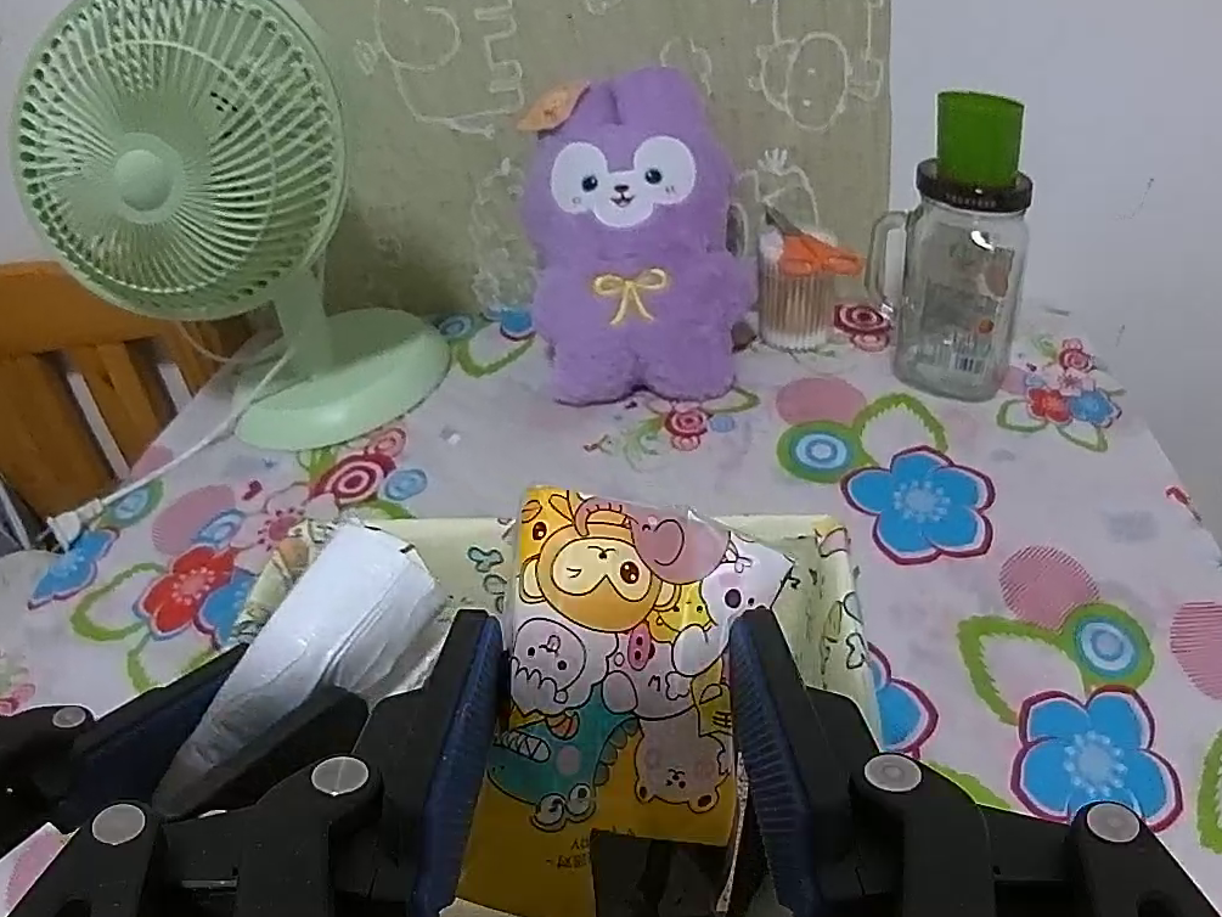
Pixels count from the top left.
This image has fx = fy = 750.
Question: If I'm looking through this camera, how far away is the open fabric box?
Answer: 0.212 m

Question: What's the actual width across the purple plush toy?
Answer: 0.122 m

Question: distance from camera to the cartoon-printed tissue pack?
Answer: 0.115 m

